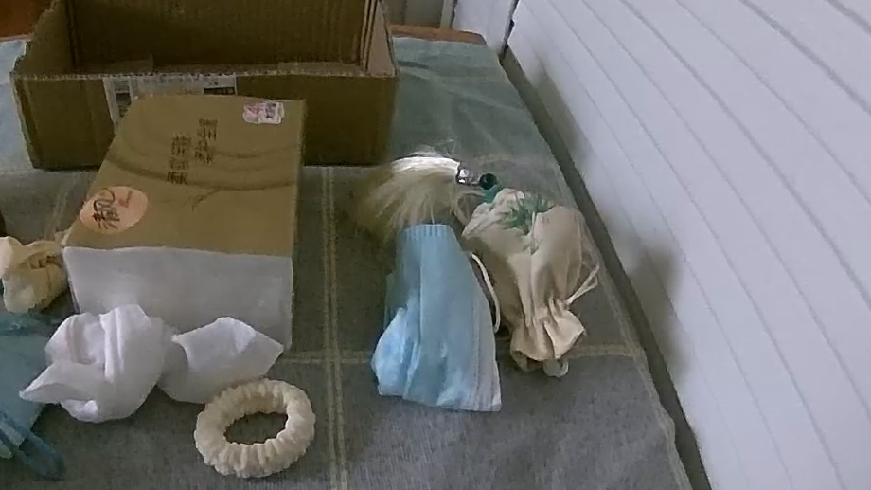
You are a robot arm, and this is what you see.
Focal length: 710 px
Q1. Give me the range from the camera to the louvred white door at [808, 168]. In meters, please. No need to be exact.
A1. 0.22

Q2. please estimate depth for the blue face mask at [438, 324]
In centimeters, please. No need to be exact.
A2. 29

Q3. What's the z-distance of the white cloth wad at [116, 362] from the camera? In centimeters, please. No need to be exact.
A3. 26

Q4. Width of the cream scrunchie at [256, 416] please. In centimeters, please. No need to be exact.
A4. 5

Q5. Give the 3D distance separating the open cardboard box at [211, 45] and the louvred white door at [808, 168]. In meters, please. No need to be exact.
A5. 0.40

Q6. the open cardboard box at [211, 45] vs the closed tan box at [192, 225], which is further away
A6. open cardboard box

